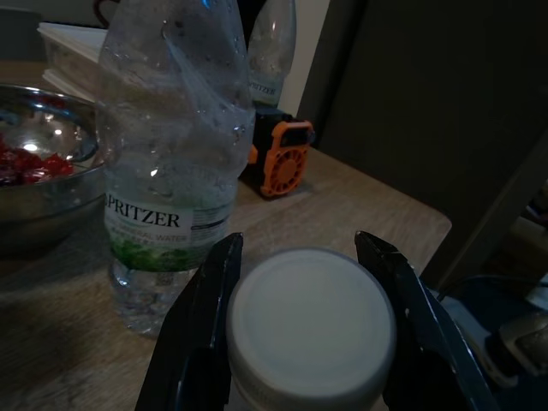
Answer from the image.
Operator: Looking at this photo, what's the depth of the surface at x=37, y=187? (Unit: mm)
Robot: It's about 191 millimetres away.
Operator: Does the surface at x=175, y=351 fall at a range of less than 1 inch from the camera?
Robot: No
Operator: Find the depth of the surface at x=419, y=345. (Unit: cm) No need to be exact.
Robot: 6 centimetres from the camera.
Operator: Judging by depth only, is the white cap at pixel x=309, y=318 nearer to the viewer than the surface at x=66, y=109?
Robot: Yes
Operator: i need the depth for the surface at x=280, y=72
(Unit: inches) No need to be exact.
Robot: It's 18 inches away.
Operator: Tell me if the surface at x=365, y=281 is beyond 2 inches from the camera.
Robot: Yes
